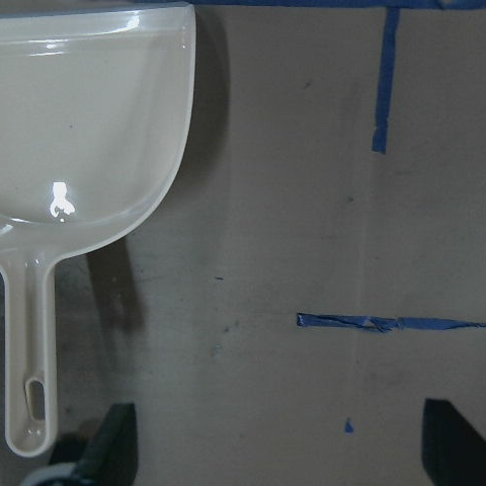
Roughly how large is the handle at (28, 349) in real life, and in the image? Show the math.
Actual span ≈ 12.7 cm
Opposite edges: (25, 258), (32, 456)
Apparent span = √((32 - 25)² + (456 - 258)²) = 198 px
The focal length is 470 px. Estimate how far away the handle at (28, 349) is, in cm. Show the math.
Depth = focal length × actual span / apparent span = 470 × 12.7 / 198 = 30.1 cm
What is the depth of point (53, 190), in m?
0.36
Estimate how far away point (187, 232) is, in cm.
36.8
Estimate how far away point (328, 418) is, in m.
0.40
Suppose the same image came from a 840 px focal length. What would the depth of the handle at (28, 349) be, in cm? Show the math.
Depth = focal length × actual span / apparent span = 840 × 12.7 / 198 = 53.9 cm
